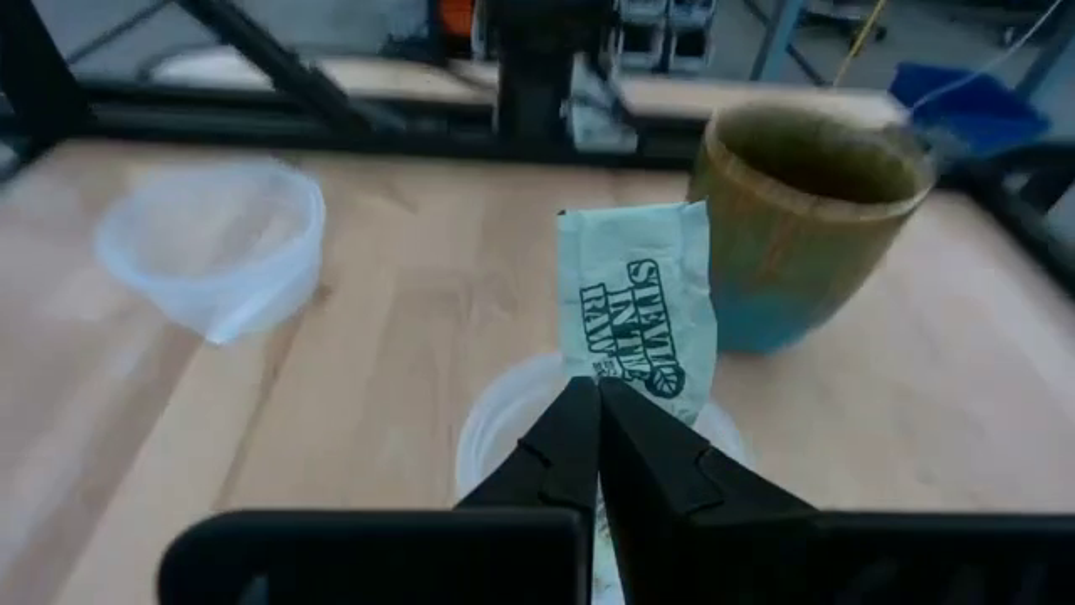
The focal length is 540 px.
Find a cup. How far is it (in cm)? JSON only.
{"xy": [506, 422], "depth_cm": 21.4}
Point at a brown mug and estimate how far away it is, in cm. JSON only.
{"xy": [810, 220], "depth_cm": 21.8}
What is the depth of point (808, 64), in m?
2.65
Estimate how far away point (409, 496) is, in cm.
23.6
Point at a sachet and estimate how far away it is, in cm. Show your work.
Location: (634, 320)
Opposite edges: (560, 315), (714, 315)
Apparent span = 714 - 560 = 154 px
True span ≈ 3.6 cm
Depth = focal length × true span / apparent span = 540 × 3.6 / 154 = 12.6 cm
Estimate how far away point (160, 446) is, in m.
0.24
